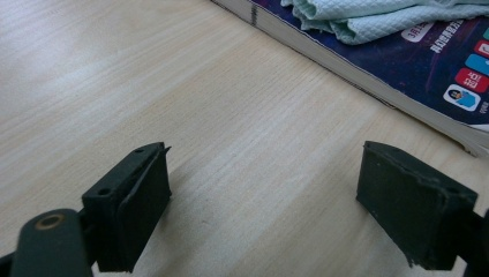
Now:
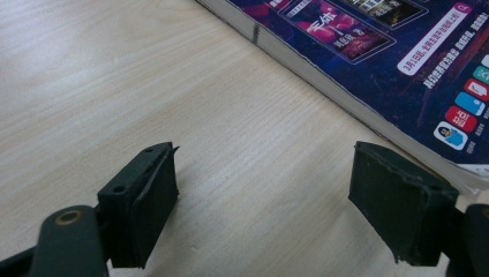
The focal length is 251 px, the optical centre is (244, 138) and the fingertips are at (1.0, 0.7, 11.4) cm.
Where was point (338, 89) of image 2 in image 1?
[341, 62]
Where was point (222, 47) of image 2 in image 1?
[221, 32]
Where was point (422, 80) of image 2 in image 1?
[429, 45]
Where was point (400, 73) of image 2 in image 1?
[405, 40]
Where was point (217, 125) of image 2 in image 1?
[221, 106]
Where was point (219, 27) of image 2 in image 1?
[218, 12]
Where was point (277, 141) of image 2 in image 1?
[281, 117]
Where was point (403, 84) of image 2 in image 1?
[408, 51]
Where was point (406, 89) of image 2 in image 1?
[412, 55]
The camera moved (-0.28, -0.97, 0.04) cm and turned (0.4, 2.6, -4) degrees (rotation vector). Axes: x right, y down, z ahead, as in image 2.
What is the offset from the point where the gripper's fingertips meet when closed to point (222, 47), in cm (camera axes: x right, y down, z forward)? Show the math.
Match in image 1: (221, 32)
Lens distortion: small
Corrected for the turn = (221, 32) rotated by (-0.4, -2.6, 4) degrees = (217, 32)
Shift in y = 32 − 47 = -15 px
Pixels from centre = 32 − 138 = -106 px
Depth = (focal length × move down − pixels from centre × move ahead) / shift = (251 × (-0.97) − (-106) × 0.04) / (-15) = (-243.47 − (-4.24)) / (-15) = -239.23 / (-15) = 15.9 cm
Right of the camera = (x − centre x) × depth / focal length = (222 − 244) × 15.9 / 251 = -1.4 cm
Down from the camera = (y − centre y) × depth / focal length = (47 − 138) × 15.9 / 251 = -5.8 cm
From the fingertips = (right, down, depth) − fingertips = (-1.4, -5.8, 15.9) − (1.0, 0.7, 11.4) = (-2.4, -6.5, 4.5) cm
Between the fingers? no
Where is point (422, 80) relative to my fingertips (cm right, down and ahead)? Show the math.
Match in image 1: (429, 45)
Lens distortion: small
Corrected for the turn = (429, 45) rotated by (-0.4, -2.6, 4) degrees = (417, 62)
Shift in y = 62 − 80 = -18 px
Pixels from centre = 62 − 138 = -76 px
Depth = (focal length × move down − pixels from centre × move ahead) / shift = (251 × (-0.97) − (-76) × 0.04) / (-18) = (-243.47 − (-3.04)) / (-18) = -240.43 / (-18) = 13.4 cm
Right of the camera = (x − centre x) × depth / focal length = (422 − 244) × 13.4 / 251 = 9.5 cm
Down from the camera = (y − centre y) × depth / focal length = (80 − 138) × 13.4 / 251 = -3.1 cm
From the fingertips = (right, down, depth) − fingertips = (9.5, -3.1, 13.4) − (1.0, 0.7, 11.4) = (8.5, -3.8, 2.0) cm
Between the fingers? no
